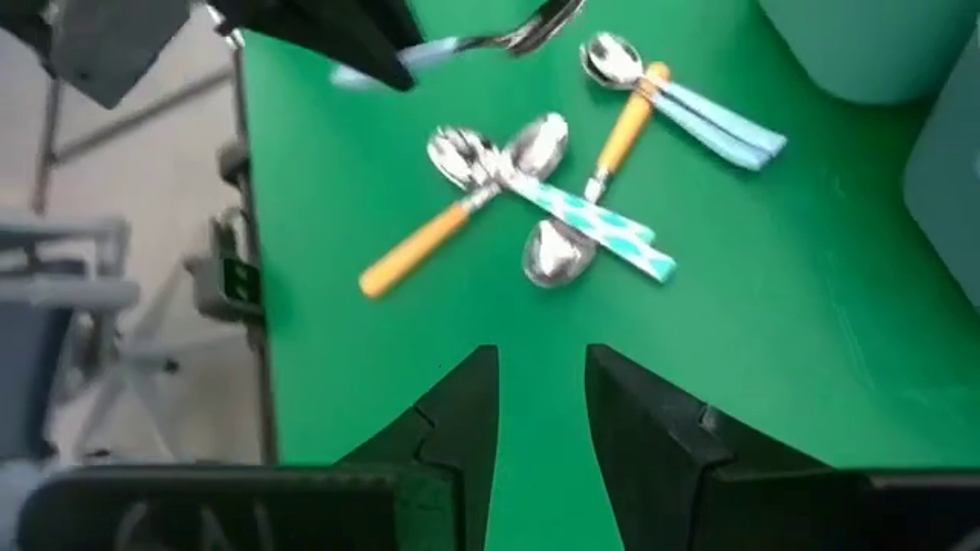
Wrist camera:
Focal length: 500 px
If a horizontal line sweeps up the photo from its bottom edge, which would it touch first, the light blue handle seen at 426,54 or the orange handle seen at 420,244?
the orange handle

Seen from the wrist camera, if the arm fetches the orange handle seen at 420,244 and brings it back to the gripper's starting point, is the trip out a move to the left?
yes

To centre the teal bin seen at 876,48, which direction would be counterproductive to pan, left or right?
left

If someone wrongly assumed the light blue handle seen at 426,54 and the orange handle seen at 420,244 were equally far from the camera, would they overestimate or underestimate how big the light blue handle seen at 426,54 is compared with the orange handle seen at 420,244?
overestimate

